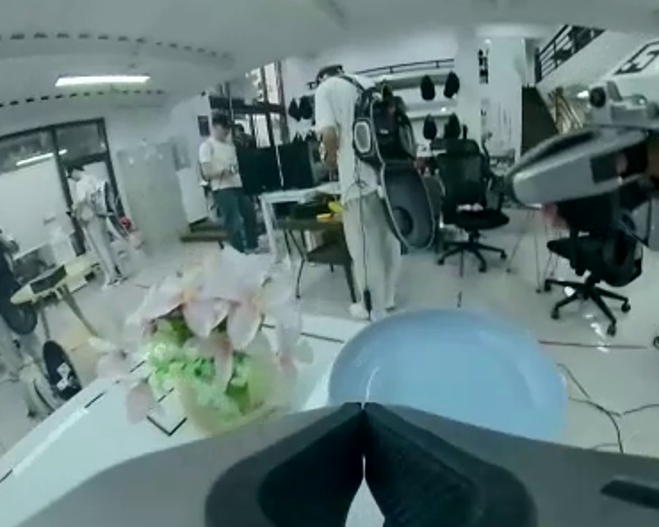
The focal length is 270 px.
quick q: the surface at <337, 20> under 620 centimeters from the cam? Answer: Yes.
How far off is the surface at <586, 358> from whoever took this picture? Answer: About 108.3 centimeters from the camera.
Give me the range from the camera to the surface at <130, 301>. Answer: The depth is 271.4 centimeters.
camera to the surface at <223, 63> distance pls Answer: Maybe 356.4 centimeters.
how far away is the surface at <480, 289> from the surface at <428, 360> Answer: Somewhere around 196.1 centimeters.
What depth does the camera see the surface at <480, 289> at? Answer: The surface at <480, 289> sits about 196.3 centimeters away.
